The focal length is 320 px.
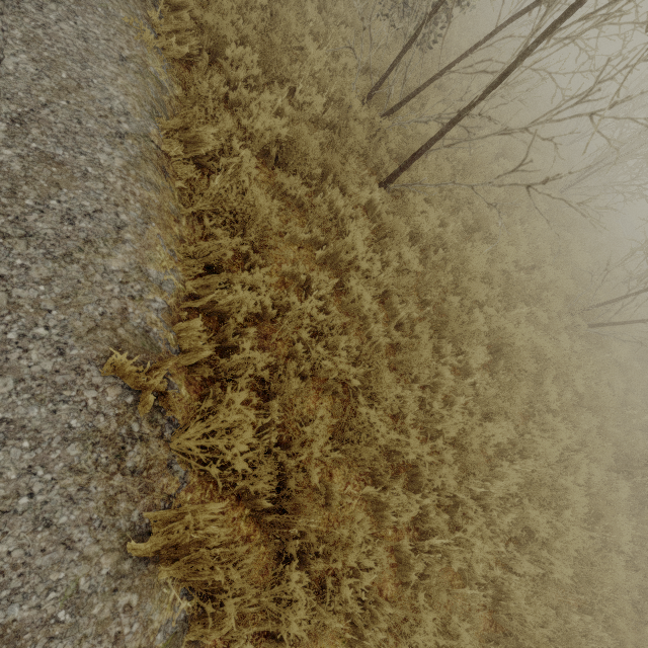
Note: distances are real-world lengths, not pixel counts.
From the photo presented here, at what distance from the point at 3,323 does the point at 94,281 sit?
1.86ft

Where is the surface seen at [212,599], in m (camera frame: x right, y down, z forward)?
(-0.83, 2.05, 2.41)

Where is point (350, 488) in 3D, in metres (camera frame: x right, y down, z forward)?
(0.30, 1.84, 3.63)

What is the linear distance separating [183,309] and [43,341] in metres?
1.09

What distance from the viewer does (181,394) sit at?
107 inches

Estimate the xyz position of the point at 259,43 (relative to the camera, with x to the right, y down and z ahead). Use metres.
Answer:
(-0.97, -4.23, 4.88)

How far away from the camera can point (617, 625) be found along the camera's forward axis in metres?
4.92

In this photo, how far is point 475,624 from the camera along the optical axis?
362 cm

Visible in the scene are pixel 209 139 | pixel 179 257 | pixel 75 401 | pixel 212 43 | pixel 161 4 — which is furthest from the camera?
pixel 212 43

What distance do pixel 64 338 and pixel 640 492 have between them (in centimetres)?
1055

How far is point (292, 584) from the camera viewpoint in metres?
2.53

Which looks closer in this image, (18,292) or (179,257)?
(18,292)

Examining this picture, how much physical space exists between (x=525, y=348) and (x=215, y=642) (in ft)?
21.6

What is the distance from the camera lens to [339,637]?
3.03 meters

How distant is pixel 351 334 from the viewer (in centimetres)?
401

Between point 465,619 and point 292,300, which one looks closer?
point 292,300

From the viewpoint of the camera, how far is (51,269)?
7.37 feet

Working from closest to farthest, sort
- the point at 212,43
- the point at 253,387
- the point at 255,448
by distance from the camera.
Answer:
the point at 255,448 → the point at 253,387 → the point at 212,43

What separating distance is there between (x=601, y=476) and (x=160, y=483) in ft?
27.4

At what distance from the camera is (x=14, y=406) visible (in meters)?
1.91

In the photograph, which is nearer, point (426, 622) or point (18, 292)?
point (18, 292)

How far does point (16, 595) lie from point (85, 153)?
9.84ft

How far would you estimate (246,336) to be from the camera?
127 inches
